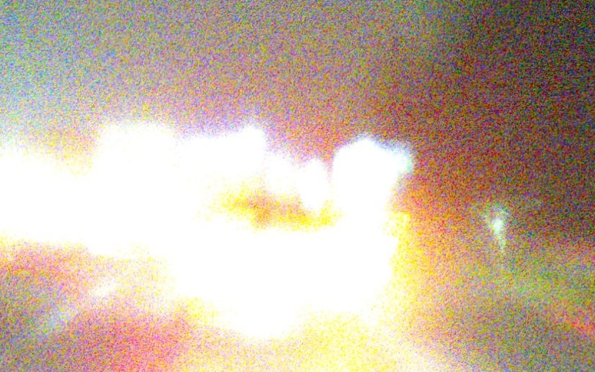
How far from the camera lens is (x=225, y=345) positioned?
73.9 ft

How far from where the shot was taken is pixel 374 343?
22.6 metres

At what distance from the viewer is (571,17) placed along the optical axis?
106 ft

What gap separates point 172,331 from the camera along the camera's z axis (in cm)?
2252

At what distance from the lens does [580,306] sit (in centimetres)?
3223

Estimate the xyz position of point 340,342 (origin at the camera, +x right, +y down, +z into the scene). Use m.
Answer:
(0.40, 1.41, 22.55)

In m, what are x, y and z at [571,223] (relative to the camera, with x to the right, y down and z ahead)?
(3.56, 0.48, 32.33)

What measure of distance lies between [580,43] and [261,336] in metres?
11.0

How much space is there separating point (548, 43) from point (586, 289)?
3202mm

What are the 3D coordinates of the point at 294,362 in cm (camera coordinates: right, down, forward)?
(-3, 159, 2250)

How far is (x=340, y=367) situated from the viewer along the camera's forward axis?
22639 millimetres

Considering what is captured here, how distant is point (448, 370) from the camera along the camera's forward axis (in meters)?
20.7

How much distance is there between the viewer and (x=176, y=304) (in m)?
22.6

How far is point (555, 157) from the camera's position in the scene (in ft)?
106
